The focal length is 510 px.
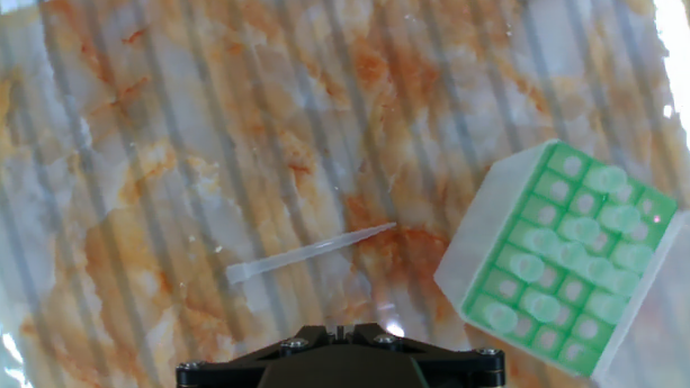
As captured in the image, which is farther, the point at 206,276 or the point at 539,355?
the point at 206,276

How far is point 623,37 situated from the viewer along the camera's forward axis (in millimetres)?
444

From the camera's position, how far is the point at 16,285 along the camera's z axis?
447mm

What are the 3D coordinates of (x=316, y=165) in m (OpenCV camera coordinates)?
(-0.025, -0.025, 0.445)

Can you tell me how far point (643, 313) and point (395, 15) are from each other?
33.6 centimetres

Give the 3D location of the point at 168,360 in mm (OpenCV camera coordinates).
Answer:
(-154, 145, 444)

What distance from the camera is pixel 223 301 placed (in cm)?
44.4

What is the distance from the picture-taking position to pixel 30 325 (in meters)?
0.446

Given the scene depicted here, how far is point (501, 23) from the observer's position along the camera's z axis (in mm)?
445

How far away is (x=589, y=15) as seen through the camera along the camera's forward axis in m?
0.444

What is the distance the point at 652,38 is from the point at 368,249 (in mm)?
307

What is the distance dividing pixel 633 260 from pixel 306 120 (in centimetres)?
27.1

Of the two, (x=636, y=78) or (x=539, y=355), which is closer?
(x=539, y=355)

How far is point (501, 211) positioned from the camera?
33.2 centimetres

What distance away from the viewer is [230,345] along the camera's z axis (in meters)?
0.443

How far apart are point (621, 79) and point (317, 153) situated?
0.271 metres

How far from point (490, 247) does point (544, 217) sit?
0.120ft

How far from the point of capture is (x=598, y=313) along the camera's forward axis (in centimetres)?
30.0

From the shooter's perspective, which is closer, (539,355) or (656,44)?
(539,355)

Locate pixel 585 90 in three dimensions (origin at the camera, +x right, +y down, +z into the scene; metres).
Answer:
(0.209, -0.090, 0.443)

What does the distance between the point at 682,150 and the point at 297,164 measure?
33.4 cm
